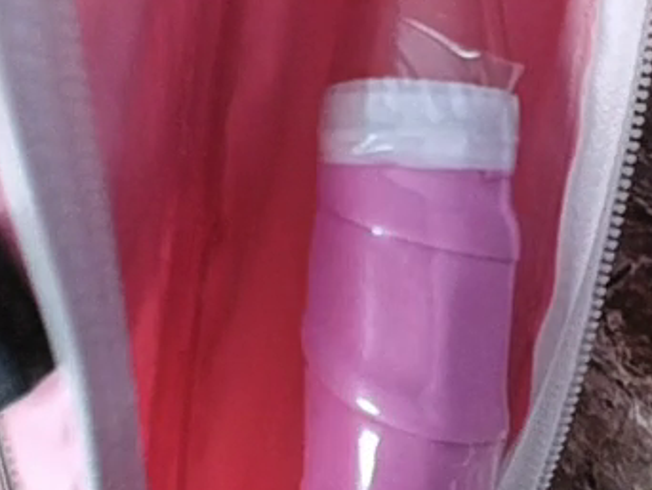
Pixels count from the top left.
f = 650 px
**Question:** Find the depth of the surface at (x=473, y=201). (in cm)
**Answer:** Approx. 7.1 cm

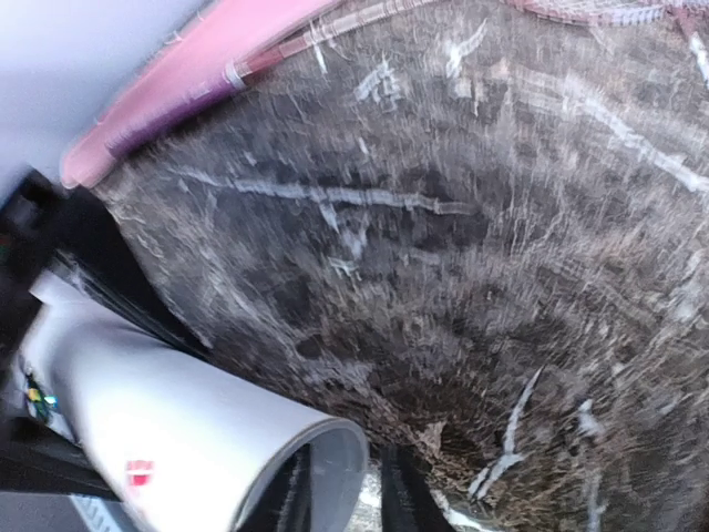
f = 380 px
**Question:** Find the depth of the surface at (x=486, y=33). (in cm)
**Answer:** Approx. 25.0 cm

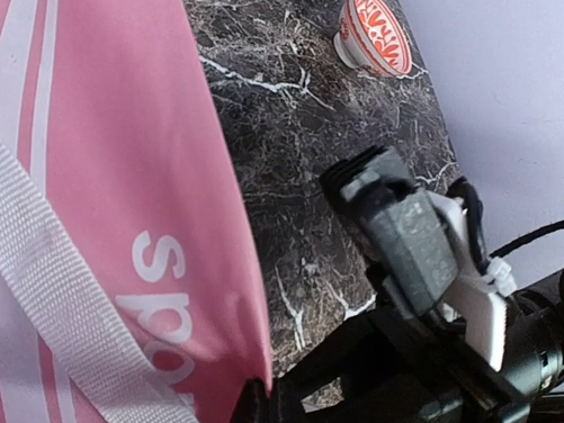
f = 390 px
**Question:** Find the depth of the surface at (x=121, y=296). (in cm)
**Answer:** Approx. 11.7 cm

